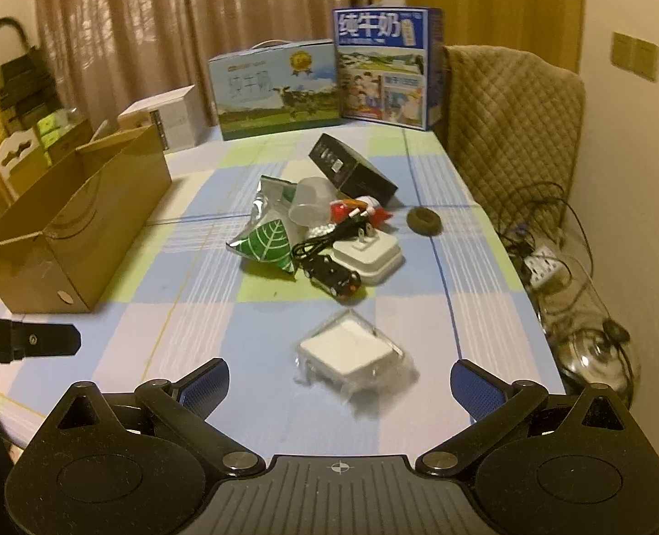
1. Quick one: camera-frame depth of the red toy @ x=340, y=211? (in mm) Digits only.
388
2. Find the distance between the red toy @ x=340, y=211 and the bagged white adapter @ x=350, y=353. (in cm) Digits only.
18.4
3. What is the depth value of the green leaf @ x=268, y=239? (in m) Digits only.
0.384
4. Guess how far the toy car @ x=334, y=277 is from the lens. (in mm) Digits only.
346
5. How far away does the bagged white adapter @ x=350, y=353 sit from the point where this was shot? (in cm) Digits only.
26.0
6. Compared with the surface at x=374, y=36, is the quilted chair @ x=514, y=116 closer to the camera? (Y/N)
N
